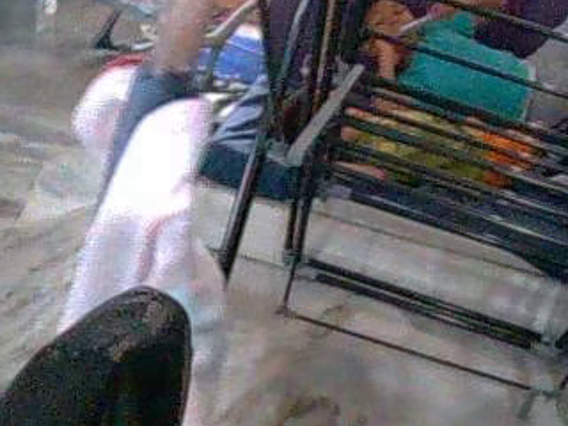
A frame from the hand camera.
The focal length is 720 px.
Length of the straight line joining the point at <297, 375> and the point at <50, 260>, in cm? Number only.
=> 47.4
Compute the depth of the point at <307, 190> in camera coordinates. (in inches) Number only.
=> 46.2
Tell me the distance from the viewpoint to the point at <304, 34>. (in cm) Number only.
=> 73.5
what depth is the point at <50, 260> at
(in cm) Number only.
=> 125.8
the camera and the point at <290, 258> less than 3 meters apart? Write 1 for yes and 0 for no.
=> 1
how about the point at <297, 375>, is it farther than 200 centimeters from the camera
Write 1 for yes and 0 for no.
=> 0
